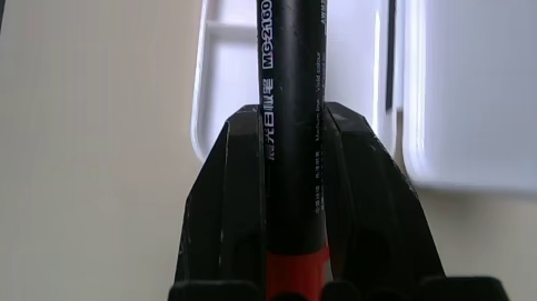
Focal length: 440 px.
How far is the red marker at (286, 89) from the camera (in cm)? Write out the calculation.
Actual size ≈ 1.6 cm
Edges: (259, 90), (324, 89)
Apparent size = √((324 - 259)² + (90 - 89)²) = 65 px
Distance = focal length · actual size / apparent size = 440 · 1.6 / 65 = 10.8 cm
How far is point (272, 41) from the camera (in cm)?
10.7
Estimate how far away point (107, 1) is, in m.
0.20
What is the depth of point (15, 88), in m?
0.19
